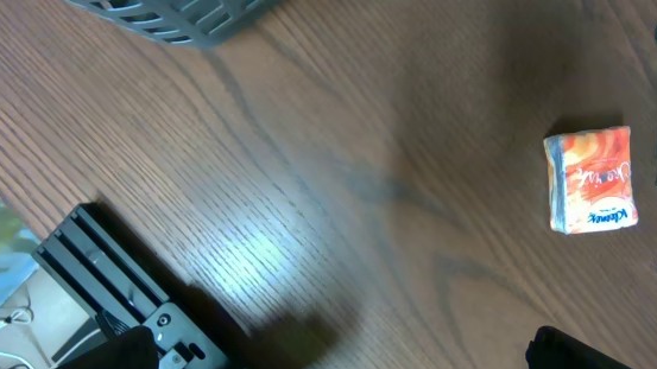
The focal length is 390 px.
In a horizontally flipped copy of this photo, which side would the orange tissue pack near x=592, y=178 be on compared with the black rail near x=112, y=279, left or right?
Left
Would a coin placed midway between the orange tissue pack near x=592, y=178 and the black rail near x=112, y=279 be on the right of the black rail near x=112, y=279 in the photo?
Yes
